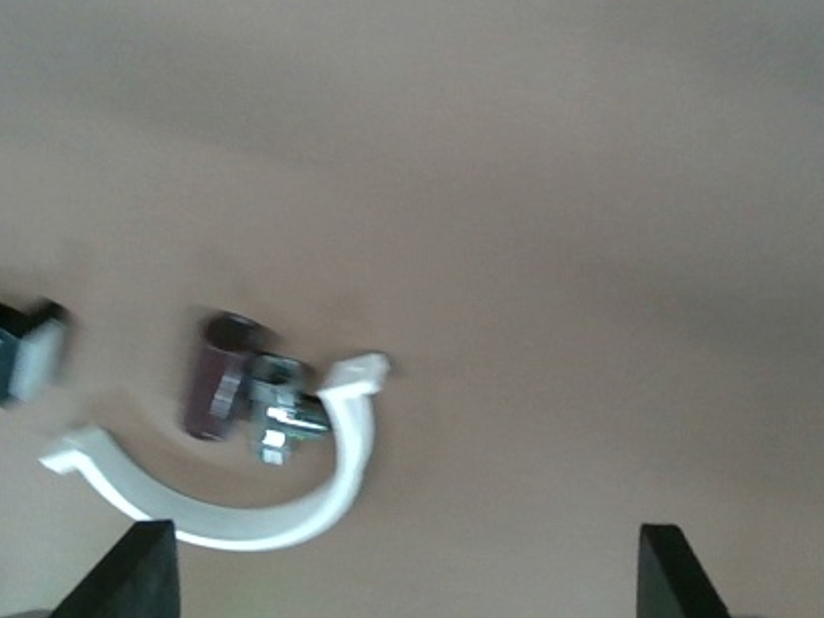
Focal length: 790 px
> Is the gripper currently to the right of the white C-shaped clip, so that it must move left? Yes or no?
Yes.
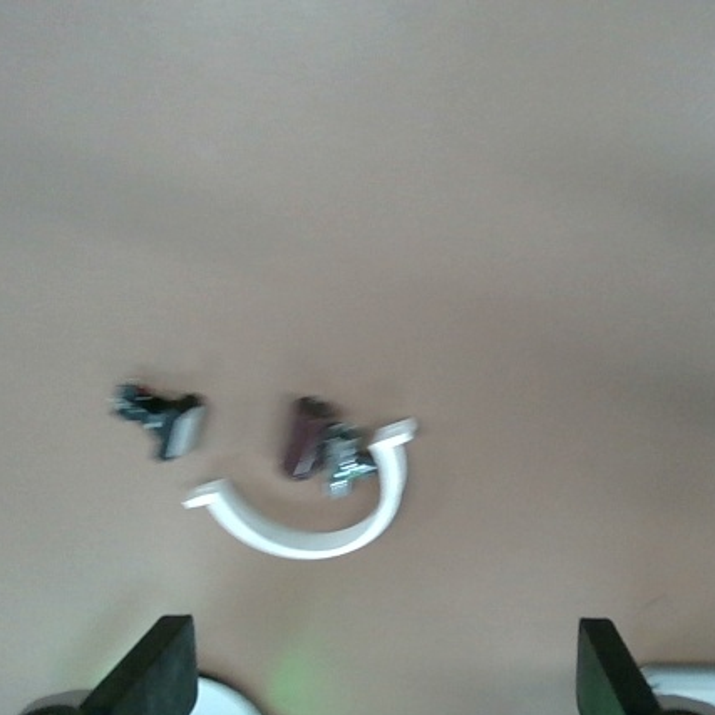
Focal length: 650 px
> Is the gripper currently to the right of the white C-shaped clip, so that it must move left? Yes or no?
Yes.
